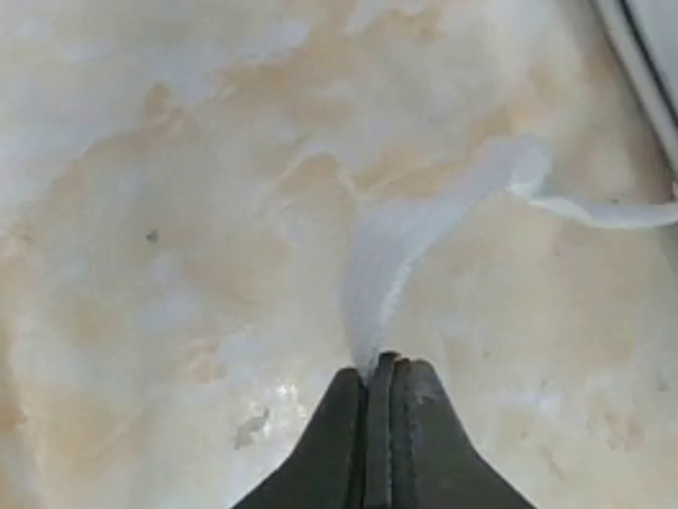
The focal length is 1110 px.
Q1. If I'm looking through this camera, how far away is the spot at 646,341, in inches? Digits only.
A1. 11.0

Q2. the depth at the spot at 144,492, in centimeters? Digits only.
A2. 21.9

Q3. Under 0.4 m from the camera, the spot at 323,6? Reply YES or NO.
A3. YES.

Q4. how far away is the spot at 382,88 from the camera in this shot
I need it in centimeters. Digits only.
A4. 23.7

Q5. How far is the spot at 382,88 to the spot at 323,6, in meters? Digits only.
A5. 0.022

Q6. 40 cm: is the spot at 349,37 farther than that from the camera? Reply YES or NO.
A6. NO.

